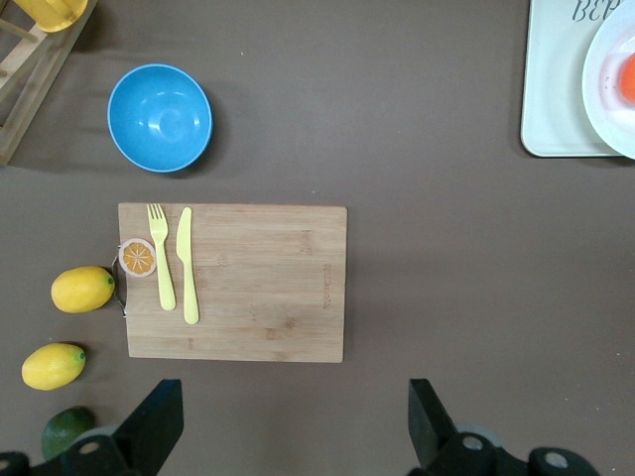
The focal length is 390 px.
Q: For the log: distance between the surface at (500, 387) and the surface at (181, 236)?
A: 541 mm or so.
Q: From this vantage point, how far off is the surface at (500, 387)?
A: Maybe 601 mm.
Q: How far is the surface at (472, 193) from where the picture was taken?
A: 555 mm or so.
